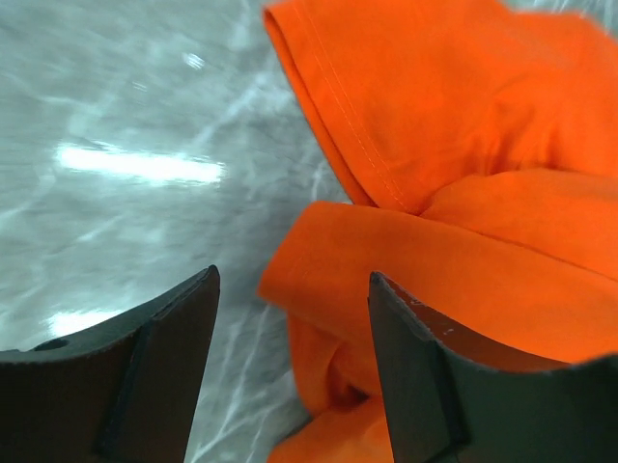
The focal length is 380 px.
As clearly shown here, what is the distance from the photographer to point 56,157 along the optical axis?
7.16 inches

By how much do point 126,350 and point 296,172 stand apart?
146mm

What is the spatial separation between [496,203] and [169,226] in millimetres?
169

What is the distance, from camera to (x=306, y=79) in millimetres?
200

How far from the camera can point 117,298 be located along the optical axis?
0.193 meters

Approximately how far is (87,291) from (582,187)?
0.256m

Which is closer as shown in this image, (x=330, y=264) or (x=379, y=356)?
(x=379, y=356)

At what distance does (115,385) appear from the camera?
71mm

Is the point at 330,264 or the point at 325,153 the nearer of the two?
the point at 330,264

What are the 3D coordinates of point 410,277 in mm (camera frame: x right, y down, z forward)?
(49, 20, 177)

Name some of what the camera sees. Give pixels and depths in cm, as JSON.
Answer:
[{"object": "orange t-shirt", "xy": [463, 145], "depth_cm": 21.2}]

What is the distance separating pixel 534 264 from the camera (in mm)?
171

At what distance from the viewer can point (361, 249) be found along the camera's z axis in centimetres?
18.6

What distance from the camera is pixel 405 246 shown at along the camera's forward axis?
0.182 meters

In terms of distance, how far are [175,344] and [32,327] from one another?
0.132 meters

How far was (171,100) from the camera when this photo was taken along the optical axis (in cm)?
19.0

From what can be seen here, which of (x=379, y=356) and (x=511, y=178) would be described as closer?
(x=379, y=356)

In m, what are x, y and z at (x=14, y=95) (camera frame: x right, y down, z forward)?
(-0.138, -0.065, 0.176)
